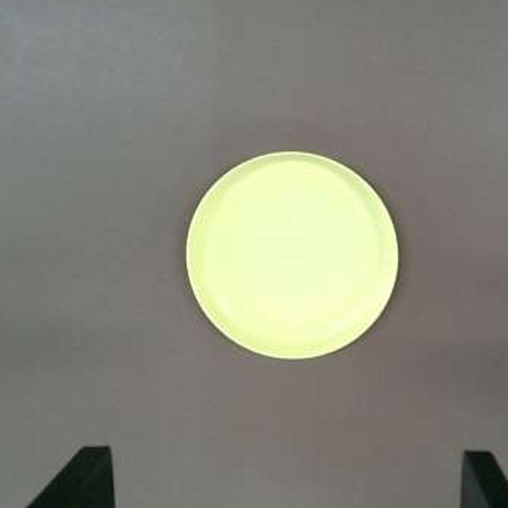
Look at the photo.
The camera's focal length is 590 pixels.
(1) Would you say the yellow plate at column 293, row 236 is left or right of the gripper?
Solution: left
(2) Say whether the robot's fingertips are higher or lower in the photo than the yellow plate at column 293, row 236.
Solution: lower
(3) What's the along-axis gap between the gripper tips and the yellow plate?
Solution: 36.6 cm
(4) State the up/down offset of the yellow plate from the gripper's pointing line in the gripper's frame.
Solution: up: 3.0 cm
